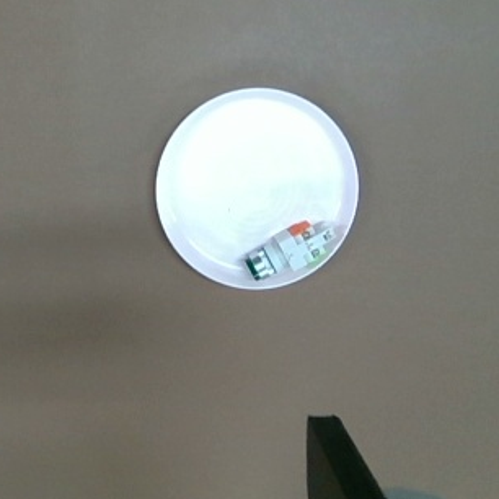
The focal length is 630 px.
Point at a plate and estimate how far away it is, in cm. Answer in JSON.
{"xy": [260, 163], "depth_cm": 58.6}
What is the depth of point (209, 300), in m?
0.605
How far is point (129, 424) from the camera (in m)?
0.622
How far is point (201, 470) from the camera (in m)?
0.624
